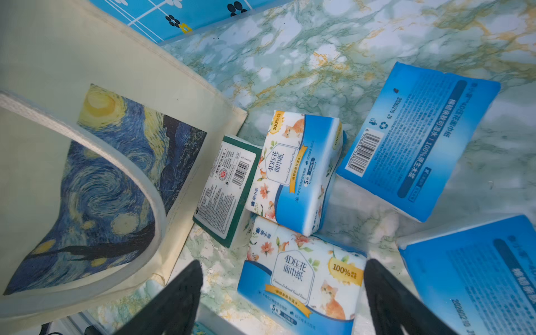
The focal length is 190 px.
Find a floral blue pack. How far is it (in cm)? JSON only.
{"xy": [301, 278], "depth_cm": 19.7}
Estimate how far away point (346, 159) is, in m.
0.20
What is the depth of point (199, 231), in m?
0.35
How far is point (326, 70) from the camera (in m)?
0.31
